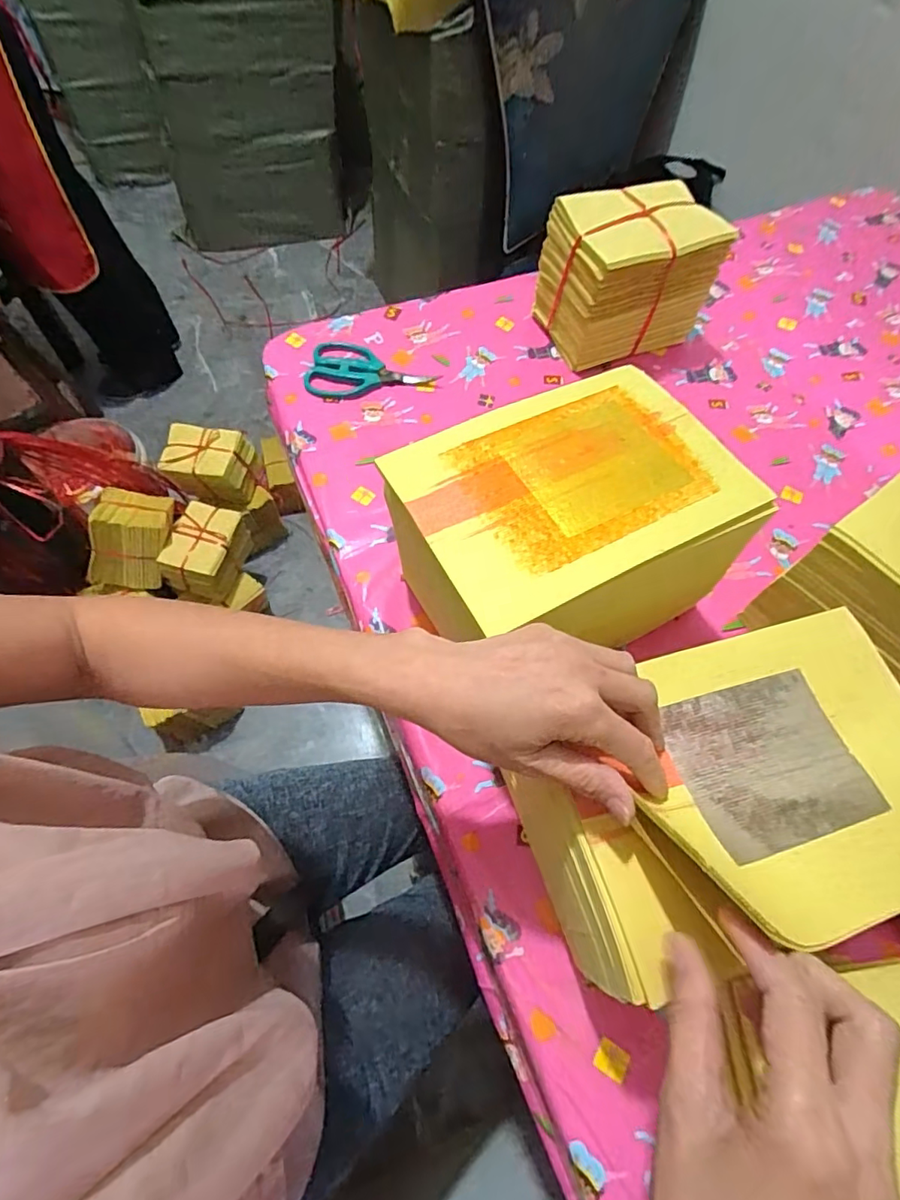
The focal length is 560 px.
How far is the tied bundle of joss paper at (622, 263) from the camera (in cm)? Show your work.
Edges: (543, 243), (735, 241)
Physical size across the line of sight: about 22.0 cm
Apparent size = sqrt((735 - 543)^2 + (243 - 241)^2) = 192 px
Depth = focal length * physical size / apparent size = 560 * 22.0 / 192 = 64.2 cm
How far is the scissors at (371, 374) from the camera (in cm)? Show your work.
Edges: (303, 378), (435, 378)
Physical size across the line of sight: about 15.2 cm
Apparent size = 435 - 303 = 132 px
Depth = focal length * physical size / apparent size = 560 * 15.2 / 132 = 64.5 cm
